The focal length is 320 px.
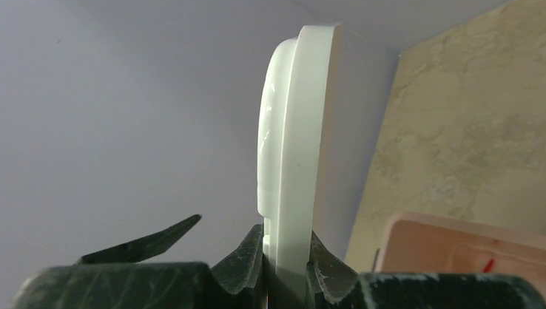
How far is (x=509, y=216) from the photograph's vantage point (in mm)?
407

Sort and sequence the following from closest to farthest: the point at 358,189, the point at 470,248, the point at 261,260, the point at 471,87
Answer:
the point at 261,260
the point at 470,248
the point at 471,87
the point at 358,189

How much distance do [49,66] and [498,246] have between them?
773 mm

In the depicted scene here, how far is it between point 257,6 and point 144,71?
0.278 metres

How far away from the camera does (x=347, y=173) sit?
757mm

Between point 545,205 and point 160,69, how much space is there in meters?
0.665

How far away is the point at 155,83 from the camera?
65.1 centimetres

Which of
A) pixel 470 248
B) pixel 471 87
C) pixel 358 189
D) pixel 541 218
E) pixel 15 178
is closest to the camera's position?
pixel 541 218

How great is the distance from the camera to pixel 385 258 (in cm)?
40.1

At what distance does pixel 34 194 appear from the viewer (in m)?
0.598

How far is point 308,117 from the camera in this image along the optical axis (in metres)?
0.086

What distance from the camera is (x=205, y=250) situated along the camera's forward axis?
2.211 ft

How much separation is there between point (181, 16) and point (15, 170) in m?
0.419

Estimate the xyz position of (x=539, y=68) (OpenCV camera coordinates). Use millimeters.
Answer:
(377, -122, 428)

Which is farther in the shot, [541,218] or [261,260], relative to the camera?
[541,218]

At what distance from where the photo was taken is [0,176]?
58.6 centimetres

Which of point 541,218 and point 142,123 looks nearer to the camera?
point 541,218

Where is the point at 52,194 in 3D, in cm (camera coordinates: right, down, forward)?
(-40.4, 7.4, 60.5)

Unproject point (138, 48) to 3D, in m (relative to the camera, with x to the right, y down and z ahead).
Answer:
(-0.264, -0.210, 0.643)

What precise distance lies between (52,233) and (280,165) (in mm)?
671

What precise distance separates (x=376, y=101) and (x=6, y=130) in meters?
0.760

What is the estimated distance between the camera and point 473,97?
52.4 cm

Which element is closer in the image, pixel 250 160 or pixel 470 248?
pixel 470 248
